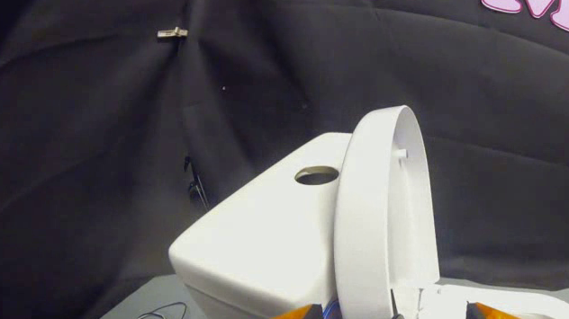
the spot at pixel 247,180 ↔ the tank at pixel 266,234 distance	89 cm
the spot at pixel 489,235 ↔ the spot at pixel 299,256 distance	94 cm
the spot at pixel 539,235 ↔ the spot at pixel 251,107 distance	114 cm
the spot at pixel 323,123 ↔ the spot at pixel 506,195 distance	64 cm
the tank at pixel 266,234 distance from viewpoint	23 cm
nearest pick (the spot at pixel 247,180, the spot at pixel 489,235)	The spot at pixel 489,235
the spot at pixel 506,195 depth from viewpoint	72 cm
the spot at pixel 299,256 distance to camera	20 cm
